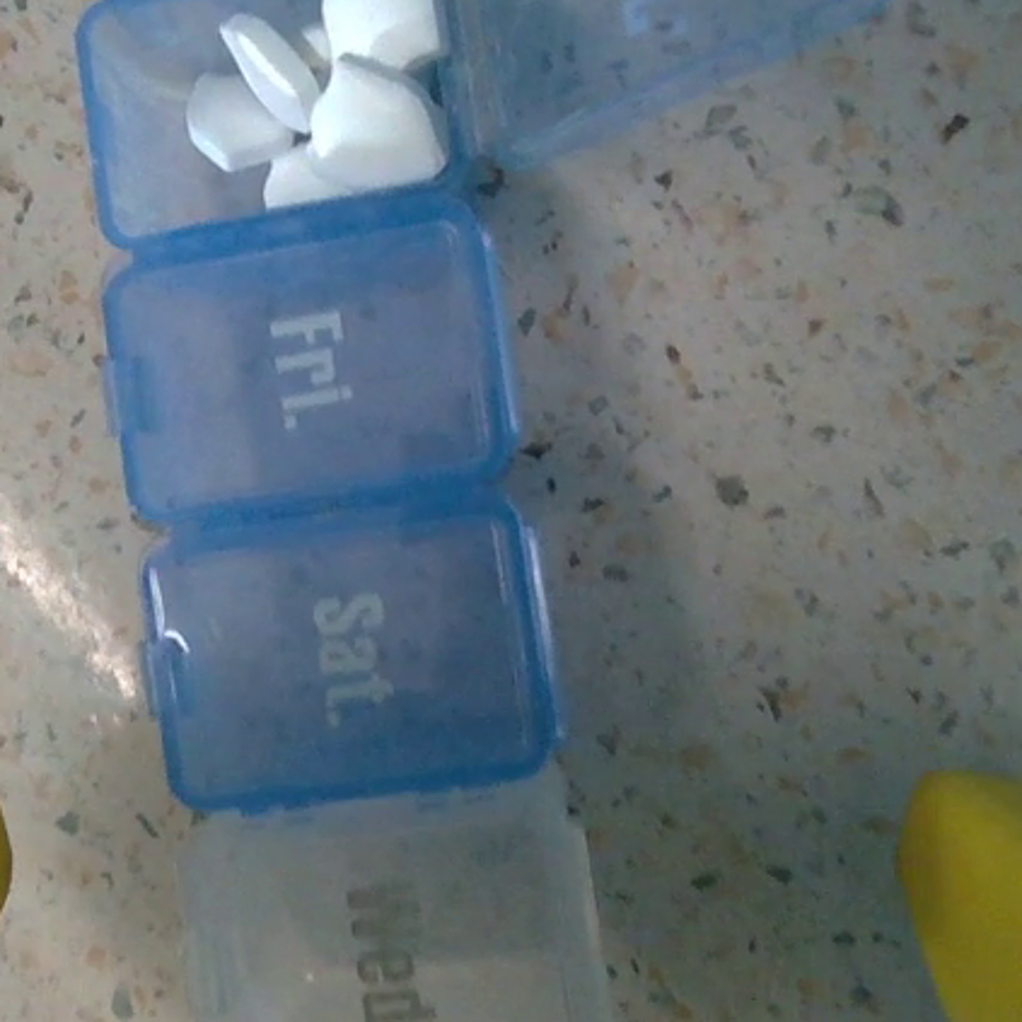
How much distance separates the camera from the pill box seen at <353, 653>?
Approximately 10 cm

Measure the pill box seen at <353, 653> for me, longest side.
Approximately 4 cm

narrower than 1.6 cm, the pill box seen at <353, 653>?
No

